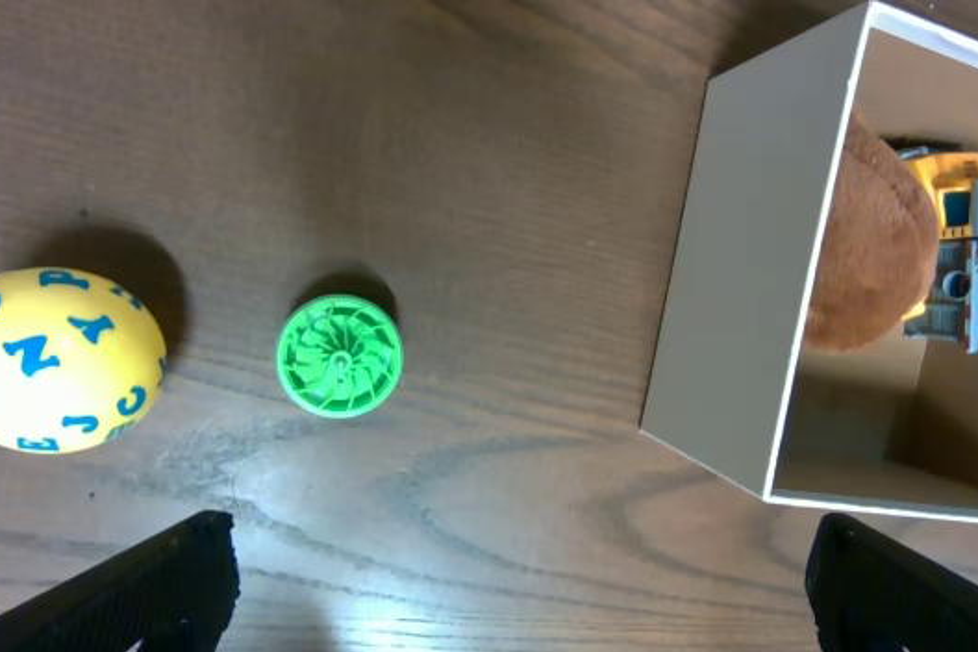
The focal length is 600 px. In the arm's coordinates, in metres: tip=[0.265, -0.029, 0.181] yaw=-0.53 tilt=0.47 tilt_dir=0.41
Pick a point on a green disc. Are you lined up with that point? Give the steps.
Green disc: at (338, 354)
Where the gripper would land: (395, 382)
Offset right in the picture ≈ -0.024 m
Offset up in the picture ≈ 0.013 m
Picture right, in the arm's axes = (cos(yaw), sin(yaw)) = (cos(-0.53), sin(-0.53)) = (0.863, -0.506)
Picture up, in the arm's axes = (-sin(yaw), cos(yaw)) = (0.506, 0.863)
Move = offset right · picture right + offset up · picture up = -0.024 · (0.863, -0.506) + 0.013 · (0.506, 0.863) = (-0.014, 0.023) m
Target = tip + move = (0.265, -0.029) + (-0.014, 0.023) = (0.251, -0.006) m
Length of the move = √((-0.014)² + 0.023²) = 0.027 m
Lined up (within 0.02 m)? 0.027 ≥ 0.02, so no
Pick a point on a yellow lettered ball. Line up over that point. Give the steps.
Yellow lettered ball: at (50, 363)
Where the gripper would land: (395, 382)
Offset right in the picture ≈ -0.111 m
Offset up in the picture ≈ 0.016 m
Picture right, in the arm's axes = (cos(yaw), sin(yaw)) = (cos(-0.53), sin(-0.53)) = (0.863, -0.506)
Picture up, in the arm's axes = (-sin(yaw), cos(yaw)) = (0.506, 0.863)
Move = offset right · picture right + offset up · picture up = -0.111 · (0.863, -0.506) + 0.016 · (0.506, 0.863) = (-0.088, 0.070) m
Target = tip + move = (0.265, -0.029) + (-0.088, 0.070) = (0.177, 0.041) m
Length of the move = √((-0.088)² + 0.070²) = 0.112 m
Lined up already (within 0.02 m)? 0.112 ≥ 0.02, so no
